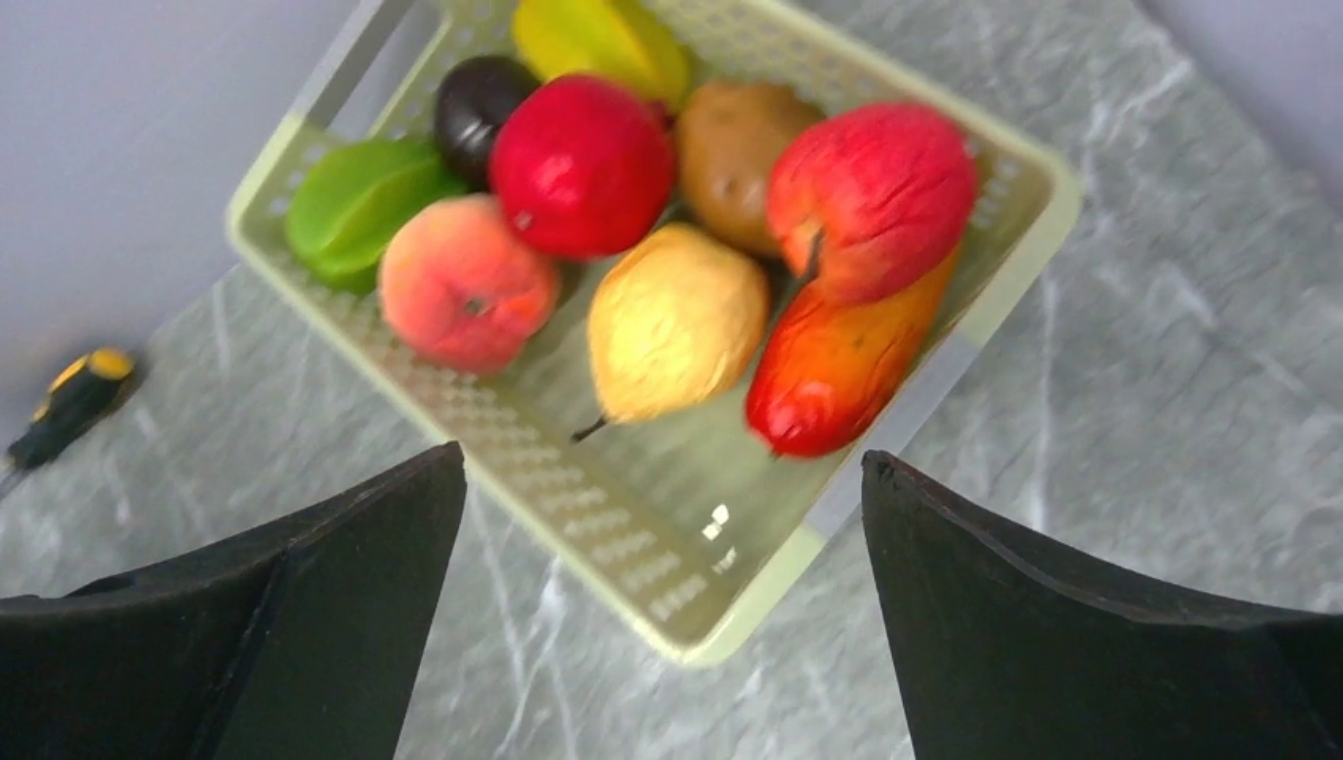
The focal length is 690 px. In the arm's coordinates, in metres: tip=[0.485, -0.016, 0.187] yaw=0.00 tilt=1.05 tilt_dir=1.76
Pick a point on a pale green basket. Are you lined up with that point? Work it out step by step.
Pale green basket: pixel (692, 523)
Going straight down, the gripper lands at: (788, 471)
Offset right in the image ≈ -0.044 m
Offset up in the image ≈ -0.024 m
Image right, in the arm's axes = (cos(yaw), sin(yaw)) = (cos(0.00), sin(0.00)) = (1.000, 0.000)
Image up, in the arm's axes = (-sin(yaw), cos(yaw)) = (0.000, 1.000)
Move = offset right × image right + offset up × image up = -0.044 × (1.000, 0.000) + (-0.024) × (0.000, 1.000) = (-0.044, -0.024) m
Goal = tip + move = (0.485, -0.016) + (-0.044, -0.024) = (0.441, -0.040) m
Length of the move = √((-0.044)² + (-0.024)²) = 0.050 m
Lined up (within 0.02 m)? 0.050 ≥ 0.02, so no
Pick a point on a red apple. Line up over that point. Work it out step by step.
Red apple: pixel (875, 182)
Going straight down, the gripper lands at: (788, 471)
Offset right in the image ≈ 0.046 m
Offset up in the image ≈ 0.086 m
Image right, in the arm's axes = (cos(yaw), sin(yaw)) = (cos(0.00), sin(0.00)) = (1.000, 0.000)
Image up, in the arm's axes = (-sin(yaw), cos(yaw)) = (0.000, 1.000)
Move = offset right × image right + offset up × image up = 0.046 × (1.000, 0.000) + 0.086 × (0.000, 1.000) = (0.046, 0.086) m
Goal = tip + move = (0.485, -0.016) + (0.046, 0.086) = (0.531, 0.070) m
Length of the move = √(0.046² + 0.086²) = 0.098 m
Lined up before moving (within 0.02 m)? 0.098 ≥ 0.02, so no
